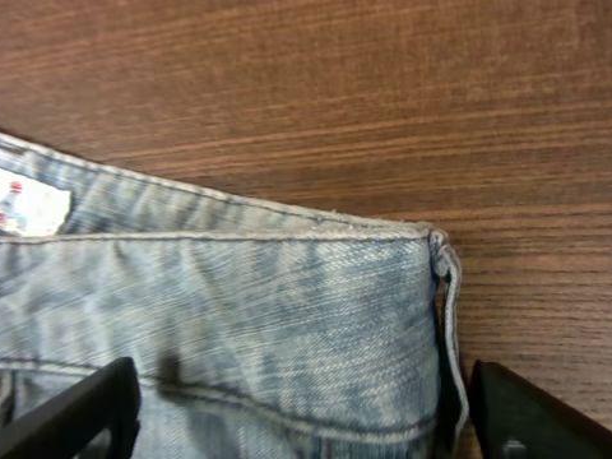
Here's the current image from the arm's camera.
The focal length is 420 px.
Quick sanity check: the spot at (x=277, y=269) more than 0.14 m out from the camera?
No.
